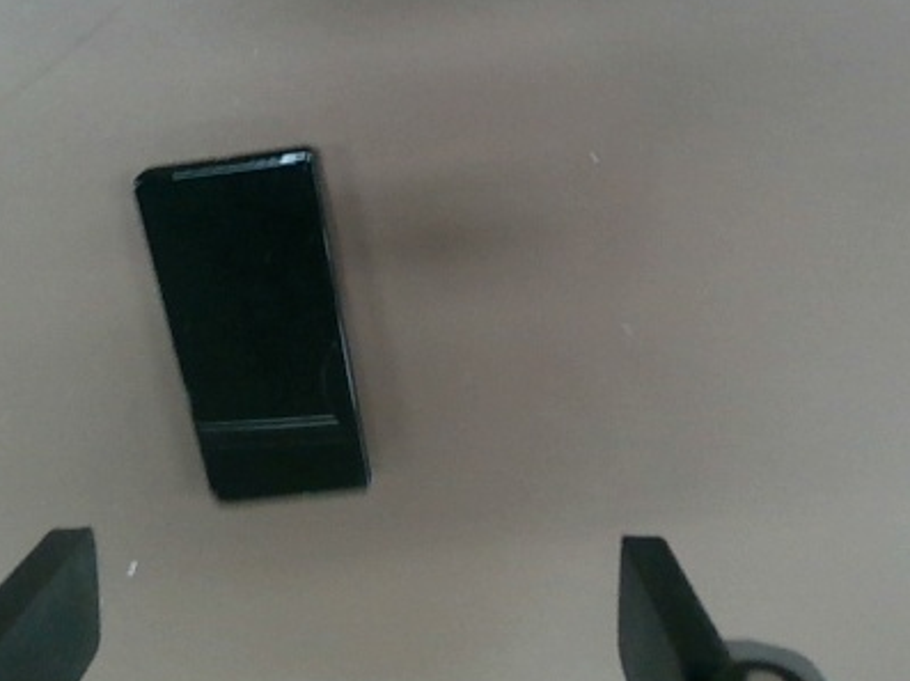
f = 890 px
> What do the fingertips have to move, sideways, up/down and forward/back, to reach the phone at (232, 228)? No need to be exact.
left: 2 inches / up: 2 inches / forward: 8 inches
